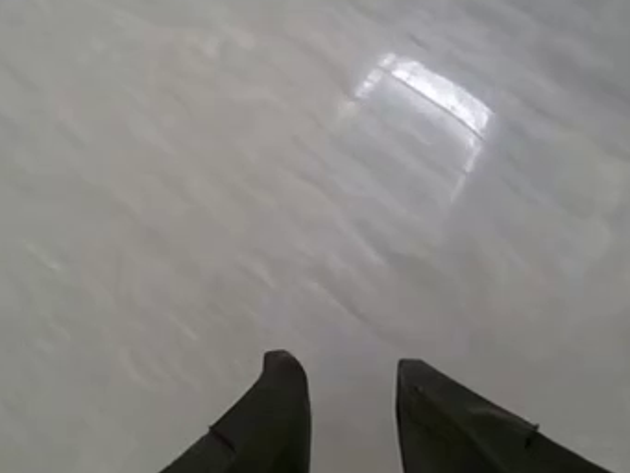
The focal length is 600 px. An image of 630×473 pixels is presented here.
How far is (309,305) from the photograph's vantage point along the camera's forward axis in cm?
16.6

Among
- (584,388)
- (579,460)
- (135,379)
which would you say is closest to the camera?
(579,460)

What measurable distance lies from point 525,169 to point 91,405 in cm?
14.3

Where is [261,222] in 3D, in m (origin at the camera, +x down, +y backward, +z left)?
(-0.004, -0.171, 0.016)

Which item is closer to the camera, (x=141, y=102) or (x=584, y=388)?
(x=584, y=388)

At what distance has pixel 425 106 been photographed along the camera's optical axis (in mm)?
166

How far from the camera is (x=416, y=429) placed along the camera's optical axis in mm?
88

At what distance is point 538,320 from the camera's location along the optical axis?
0.154m

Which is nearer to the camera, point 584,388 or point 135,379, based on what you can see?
point 584,388

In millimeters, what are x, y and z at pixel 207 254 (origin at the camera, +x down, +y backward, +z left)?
(5, -173, 32)

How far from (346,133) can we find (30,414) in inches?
5.11

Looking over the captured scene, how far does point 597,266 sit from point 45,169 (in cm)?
16.5

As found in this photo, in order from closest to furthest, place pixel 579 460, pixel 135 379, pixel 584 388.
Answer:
pixel 579 460 → pixel 584 388 → pixel 135 379

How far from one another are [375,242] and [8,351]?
0.398 ft

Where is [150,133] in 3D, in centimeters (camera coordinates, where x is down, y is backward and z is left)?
(-3.1, -18.1, 5.0)

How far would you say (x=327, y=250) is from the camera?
0.166 meters

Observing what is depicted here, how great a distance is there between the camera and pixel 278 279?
16.8 cm

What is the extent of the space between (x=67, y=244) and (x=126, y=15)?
0.074 metres

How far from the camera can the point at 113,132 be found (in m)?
0.184

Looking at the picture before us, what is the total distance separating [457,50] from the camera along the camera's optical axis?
166 millimetres

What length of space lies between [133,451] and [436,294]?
0.329 feet

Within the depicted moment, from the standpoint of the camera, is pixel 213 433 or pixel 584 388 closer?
pixel 213 433

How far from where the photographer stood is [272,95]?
175 mm
